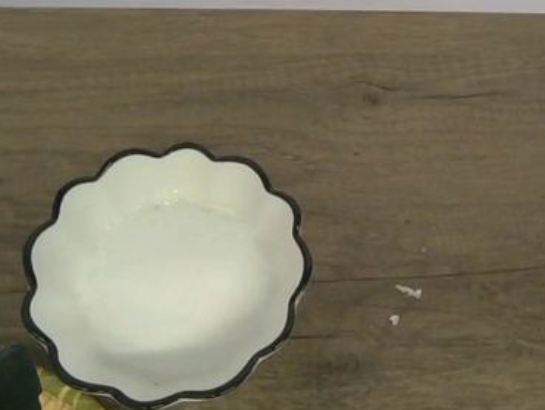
Prompt: How far does the camera sit from pixel (225, 284) (cm)? No need to be exact.
Response: roughly 32 centimeters

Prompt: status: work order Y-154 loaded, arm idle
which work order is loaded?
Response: Work order Y-154 is loaded.

Prompt: How far off is pixel (44, 252) from whoever took this picture (cm)? No need to be exact.
Response: roughly 30 centimeters

Prompt: Could you work out the distance between pixel (412, 159) and the cream scalloped-rim bowl @ (166, 274) (cm)? No need to be exact.
Response: roughly 17 centimeters

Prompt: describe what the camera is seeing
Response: A white scalloped dish with a black rim sits on a brown wood-grain surface, with a few small white bits to its right and something dark green and yellowish at the bottom-left corner.

Prompt: Seen from the camera, which is farther off, the cream scalloped-rim bowl @ (166, 274) or pixel (412, 159)?
Response: pixel (412, 159)

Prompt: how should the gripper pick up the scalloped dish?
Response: Gently, by the rim, keeping it level.

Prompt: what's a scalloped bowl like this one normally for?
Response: It's normally used for holding or serving food.

